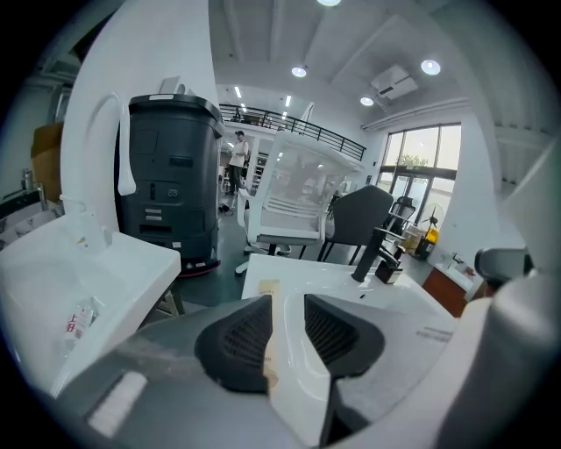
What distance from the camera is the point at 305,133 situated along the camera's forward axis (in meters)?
4.63

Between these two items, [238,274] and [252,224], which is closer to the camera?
[252,224]

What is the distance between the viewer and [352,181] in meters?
5.41

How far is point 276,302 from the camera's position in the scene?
0.25 metres

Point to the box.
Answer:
(265, 289)

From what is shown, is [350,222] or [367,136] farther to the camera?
[367,136]

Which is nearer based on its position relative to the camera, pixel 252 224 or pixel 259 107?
pixel 252 224

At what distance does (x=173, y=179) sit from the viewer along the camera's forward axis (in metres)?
0.51

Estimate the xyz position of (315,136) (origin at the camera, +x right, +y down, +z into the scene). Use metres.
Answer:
(1.279, -3.663, 4.643)

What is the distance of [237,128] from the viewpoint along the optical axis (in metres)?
4.17

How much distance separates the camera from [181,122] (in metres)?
0.43

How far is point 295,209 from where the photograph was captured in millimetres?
702

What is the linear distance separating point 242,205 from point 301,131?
17.751ft

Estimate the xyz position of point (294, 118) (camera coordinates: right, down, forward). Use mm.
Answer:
(425, -4289, 4363)

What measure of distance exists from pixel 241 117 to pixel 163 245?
19.166 ft

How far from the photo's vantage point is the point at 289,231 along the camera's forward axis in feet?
2.23

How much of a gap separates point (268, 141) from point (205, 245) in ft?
16.81

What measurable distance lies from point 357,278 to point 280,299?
263 millimetres
